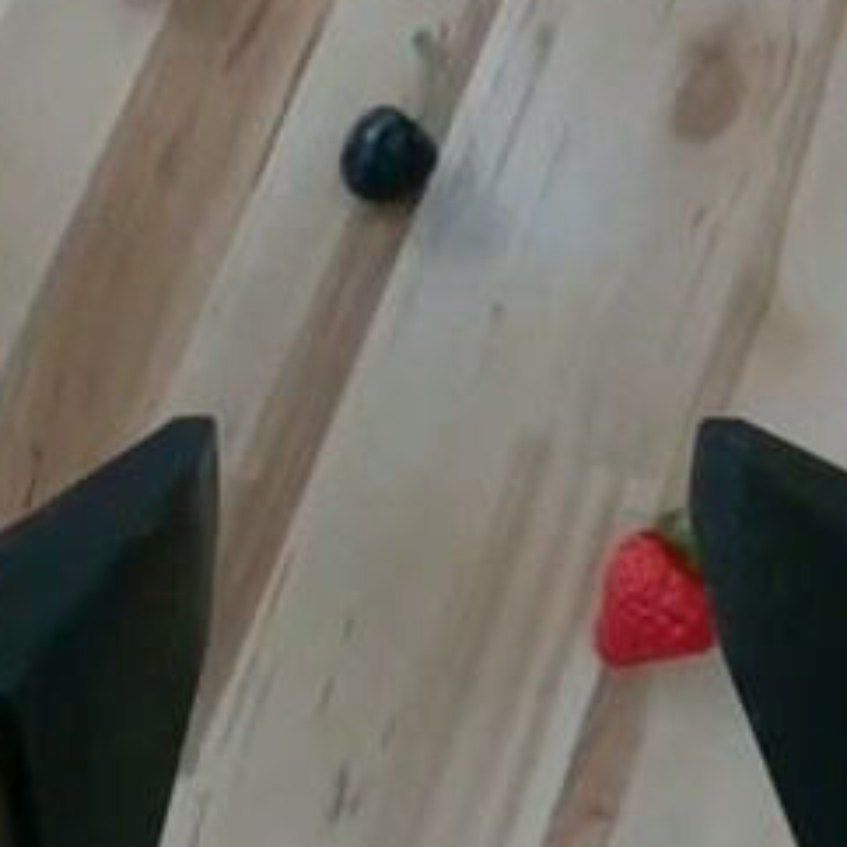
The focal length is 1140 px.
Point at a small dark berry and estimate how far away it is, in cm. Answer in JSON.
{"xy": [386, 166], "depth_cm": 30.0}
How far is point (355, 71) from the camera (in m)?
0.325
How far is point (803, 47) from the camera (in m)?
0.327
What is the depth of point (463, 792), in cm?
28.6
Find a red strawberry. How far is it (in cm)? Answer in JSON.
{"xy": [652, 624], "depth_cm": 27.0}
